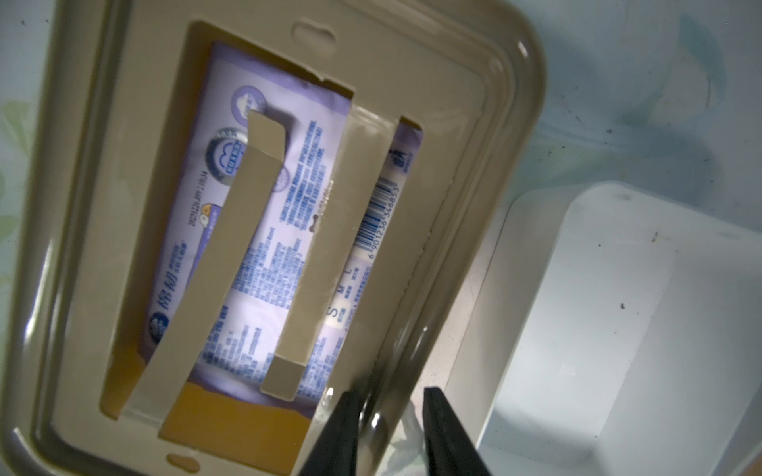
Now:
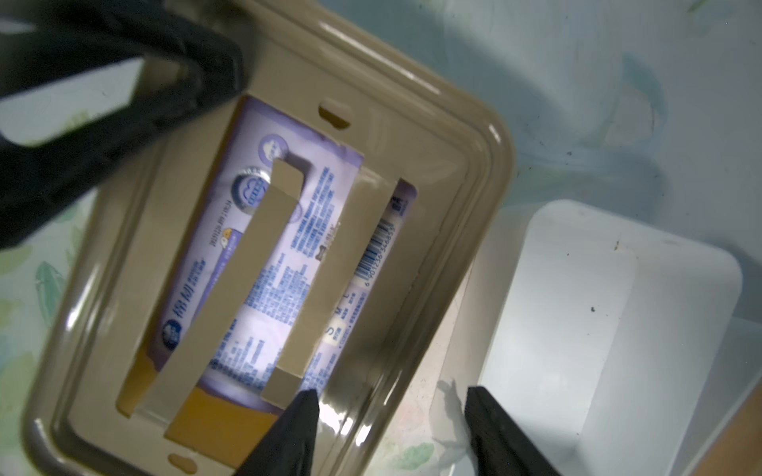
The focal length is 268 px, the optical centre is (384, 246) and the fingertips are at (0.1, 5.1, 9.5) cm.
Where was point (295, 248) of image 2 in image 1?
[285, 221]
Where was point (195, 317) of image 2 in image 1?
[178, 308]
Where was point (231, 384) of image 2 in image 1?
[230, 379]
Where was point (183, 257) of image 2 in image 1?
[162, 241]
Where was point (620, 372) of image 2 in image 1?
[647, 375]
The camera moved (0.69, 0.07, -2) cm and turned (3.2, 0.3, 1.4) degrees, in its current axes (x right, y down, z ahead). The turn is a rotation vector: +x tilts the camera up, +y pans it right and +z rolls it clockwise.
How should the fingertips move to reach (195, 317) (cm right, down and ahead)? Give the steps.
Match in image 1: (178, 308)
Lens distortion: small
With the camera's turn undone = (178, 308) rotated by (-3.2, -0.3, -1.4) degrees = (174, 329)
Shift in x = 174 - 195 = -21 px
Pixels from centre = 174 - 384 = -210 px
Depth = (focal length * move right - pixels from centre * move ahead) / shift = (268 * 0.69 - (-210) * (-2)) / (-21) = (184.92 - 420) / (-21) = -235.08 / (-21) = 11.2 cm
Right of the camera: about -8.0 cm
Down from the camera: about 2.8 cm
Offset = (right, down, depth) - fingertips = (-8.0, 2.8, 11.2) - (0.1, 5.1, 9.5) = (-8.1, -2.3, 1.7) cm
Between the fingers? no
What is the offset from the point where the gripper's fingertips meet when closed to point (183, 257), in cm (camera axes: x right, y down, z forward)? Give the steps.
Match in image 1: (162, 241)
Lens distortion: small
With the camera's turn undone = (162, 241) rotated by (-3.2, -0.3, -1.4) degrees = (160, 261)
Shift in x = 160 - 183 = -23 px
Pixels from centre = 160 - 384 = -224 px
Depth = (focal length * move right - pixels from centre * move ahead) / shift = (268 * 0.69 - (-224) * (-2)) / (-23) = (184.92 - 448) / (-23) = -263.08 / (-23) = 11.4 cm
Right of the camera = (x - centre x) * depth / focal length = (183 - 384) * 11.4 / 268 = -8.6 cm
Down from the camera = (y - centre y) * depth / focal length = (257 - 246) * 11.4 / 268 = 0.5 cm
Offset = (right, down, depth) - fingertips = (-8.6, 0.5, 11.4) - (0.1, 5.1, 9.5) = (-8.7, -4.6, 1.9) cm
Between the fingers? no
